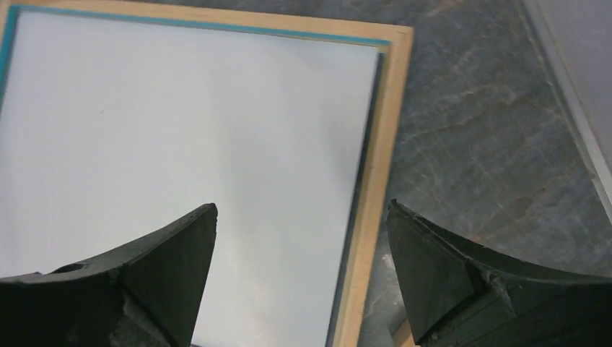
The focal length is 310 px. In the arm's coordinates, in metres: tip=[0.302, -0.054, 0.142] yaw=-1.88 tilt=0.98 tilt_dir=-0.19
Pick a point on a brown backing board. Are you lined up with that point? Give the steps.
Brown backing board: at (396, 34)
Going straight down, the gripper lands at: (328, 205)
Error right in the picture ≈ 0.062 m
Error up in the picture ≈ 0.146 m
Picture right, in the arm's axes = (cos(yaw), sin(yaw)) = (cos(-1.88), sin(-1.88)) = (-0.304, -0.953)
Picture up, in the arm's axes = (-sin(yaw), cos(yaw)) = (0.953, -0.304)
Move = error right × picture right + error up × picture up = 0.062 × (-0.304, -0.953) + 0.146 × (0.953, -0.304) = (0.120, -0.103) m
Goal = tip + move = (0.302, -0.054) + (0.120, -0.103) = (0.422, -0.157) m
Distance to move = √(0.120² + (-0.103)²) = 0.158 m
Lined up (within 0.02 m)? 0.158 ≥ 0.02, so no
